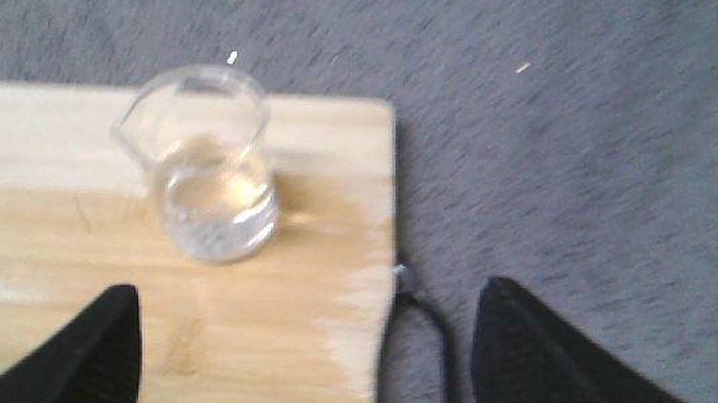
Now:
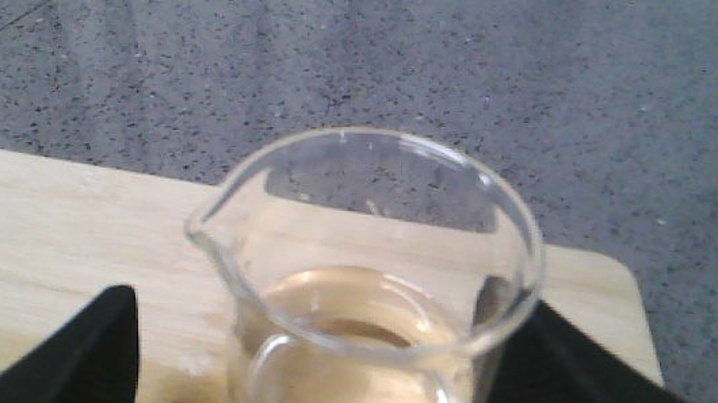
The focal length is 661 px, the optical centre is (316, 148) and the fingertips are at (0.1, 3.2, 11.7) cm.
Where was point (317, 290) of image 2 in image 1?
[185, 150]
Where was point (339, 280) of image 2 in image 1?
[194, 142]
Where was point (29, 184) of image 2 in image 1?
[25, 104]
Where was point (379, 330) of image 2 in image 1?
[220, 159]
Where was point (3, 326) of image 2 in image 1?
[38, 185]
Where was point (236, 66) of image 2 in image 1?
out of view
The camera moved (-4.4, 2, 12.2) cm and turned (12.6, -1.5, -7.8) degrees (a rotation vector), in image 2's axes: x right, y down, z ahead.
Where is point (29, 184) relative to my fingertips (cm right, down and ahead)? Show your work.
In image 1: (25, 104)
Lens distortion: small
With the camera's turn undone = (25, 104) rotated by (-12.6, 1.5, 7.8) degrees = (43, 212)
Disparity in y = 212 - 184 = 28 px
Pixels from centre = 212 - 148 = 64 px
Depth = (focal length * move down - pixels from centre * move ahead) / disparity = (661 * 2 - 64 * 12.2) / 28 = (1322 - 780.8) / 28 = 541.2 / 28 = 19.3 cm
Right of the camera = (x - centre x) * depth / focal length = (29 - 316) * 19.3 / 661 = -8.4 cm
Down from the camera = (y - centre y) * depth / focal length = (184 - 148) * 19.3 / 661 = 1.1 cm
From the fingertips = (right, down, depth) - fingertips = (-8.4, 1.1, 19.3) - (0.1, 3.2, 11.7) = (-8.5, -2.1, 7.6) cm
If I closed now, would that point be between the fingertips? no
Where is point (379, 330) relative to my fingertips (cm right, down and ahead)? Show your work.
In image 1: (220, 159)
Lens distortion: small
With the camera's turn undone = (220, 159) rotated by (-12.6, 1.5, 7.8) degrees = (225, 294)
Disparity in x = 225 - 379 = -154 px
Pixels from centre = 225 - 316 = -91 px
Depth = (focal length * move right - pixels from centre * move ahead) / disparity = (661 * (-4.4) - (-91) * 12.2) / (-154) = (-2908.4 - (-1110.2)) / (-154) = -1798.2 / (-154) = 11.7 cm
Right of the camera = (x - centre x) * depth / focal length = (379 - 316) * 11.7 / 661 = 1.1 cm
Down from the camera = (y - centre y) * depth / focal length = (330 - 148) * 11.7 / 661 = 3.2 cm
From the fingertips = (right, down, depth) - fingertips = (1.1, 3.2, 11.7) - (0.1, 3.2, 11.7) = (1.0, 0.0, 0.0) cm
If I closed now, would that point be between the fingertips? yes
